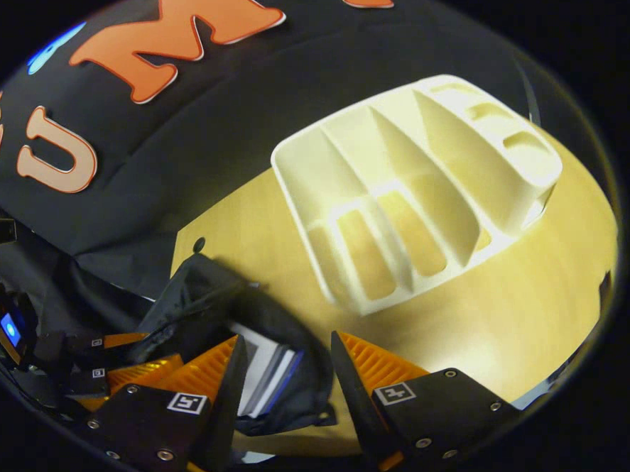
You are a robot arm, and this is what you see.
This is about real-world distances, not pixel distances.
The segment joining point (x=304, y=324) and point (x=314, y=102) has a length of 0.52 meters.
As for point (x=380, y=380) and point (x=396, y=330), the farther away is point (x=396, y=330).
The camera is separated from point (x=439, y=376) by 0.07 meters.
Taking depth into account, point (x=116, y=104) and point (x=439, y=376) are 0.60 meters apart.
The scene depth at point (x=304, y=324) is 0.33 meters.
